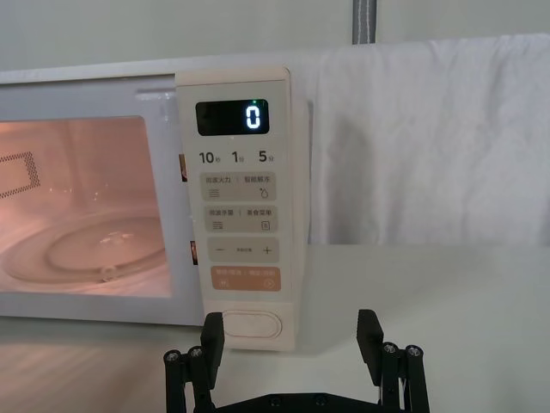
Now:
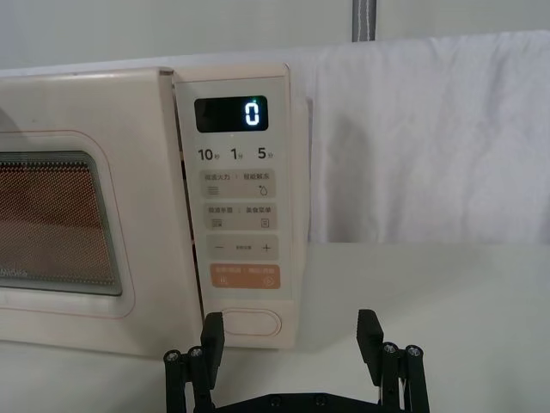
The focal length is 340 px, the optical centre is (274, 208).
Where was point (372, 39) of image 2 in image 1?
[372, 41]
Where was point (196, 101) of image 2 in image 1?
[197, 104]
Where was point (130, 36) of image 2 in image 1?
[131, 38]
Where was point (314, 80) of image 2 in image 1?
[315, 82]
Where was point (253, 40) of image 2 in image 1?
[253, 42]
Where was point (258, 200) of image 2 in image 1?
[258, 203]
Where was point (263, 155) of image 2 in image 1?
[264, 158]
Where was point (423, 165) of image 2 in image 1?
[423, 167]
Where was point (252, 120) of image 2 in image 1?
[253, 124]
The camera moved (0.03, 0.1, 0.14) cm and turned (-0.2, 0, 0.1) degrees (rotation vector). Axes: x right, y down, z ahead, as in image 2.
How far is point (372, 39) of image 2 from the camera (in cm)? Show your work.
In image 1: (372, 41)
Lens distortion: small
With the camera's turn undone = (372, 41) rotated by (0.2, 0, -0.1) degrees = (372, 39)
Shift in x = 372 - 372 = 0 px, too small to triangulate
Depth ≈ 67.0 cm
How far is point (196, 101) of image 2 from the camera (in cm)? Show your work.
In image 1: (197, 104)
Lens distortion: small
With the camera's turn undone = (197, 104) rotated by (0.2, 0, -0.1) degrees = (197, 103)
Shift in y = 103 - 101 = 2 px, too small to triangulate
Depth ≈ 23.8 cm
